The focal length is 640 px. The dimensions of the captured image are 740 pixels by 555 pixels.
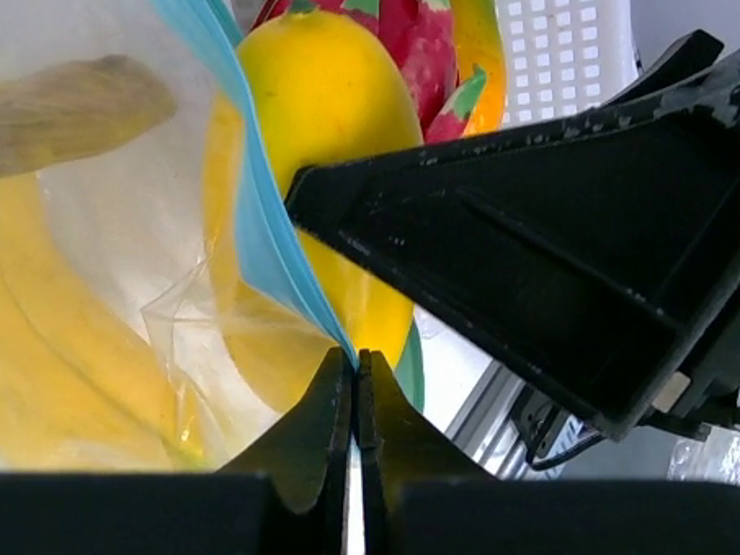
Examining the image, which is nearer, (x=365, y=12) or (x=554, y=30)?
(x=365, y=12)

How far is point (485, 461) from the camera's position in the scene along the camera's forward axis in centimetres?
49.7

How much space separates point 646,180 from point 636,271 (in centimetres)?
1.8

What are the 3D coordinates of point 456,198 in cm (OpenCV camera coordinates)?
(1.7, -1.6, 12.7)

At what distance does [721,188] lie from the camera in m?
0.120

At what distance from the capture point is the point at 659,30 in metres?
0.631

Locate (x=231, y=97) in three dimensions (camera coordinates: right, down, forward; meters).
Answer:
(-0.029, -0.037, 0.132)

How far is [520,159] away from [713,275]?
0.136ft

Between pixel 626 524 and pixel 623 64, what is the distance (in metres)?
0.378

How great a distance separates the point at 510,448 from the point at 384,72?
0.435 meters

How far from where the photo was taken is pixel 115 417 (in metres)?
0.231

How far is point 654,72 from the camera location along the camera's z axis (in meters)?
0.187

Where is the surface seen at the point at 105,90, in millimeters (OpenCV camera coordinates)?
(-104, -74, 250)

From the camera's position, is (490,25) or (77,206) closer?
(77,206)

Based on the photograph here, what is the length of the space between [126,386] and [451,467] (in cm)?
18.1

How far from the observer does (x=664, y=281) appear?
12.2 centimetres

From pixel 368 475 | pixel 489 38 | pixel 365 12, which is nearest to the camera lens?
pixel 368 475

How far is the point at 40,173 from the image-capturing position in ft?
0.798

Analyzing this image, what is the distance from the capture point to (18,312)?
23.6cm

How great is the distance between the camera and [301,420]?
0.319 ft

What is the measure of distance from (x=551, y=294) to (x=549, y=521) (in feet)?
0.325

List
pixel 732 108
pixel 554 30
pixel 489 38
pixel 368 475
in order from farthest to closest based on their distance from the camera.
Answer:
pixel 554 30, pixel 489 38, pixel 732 108, pixel 368 475
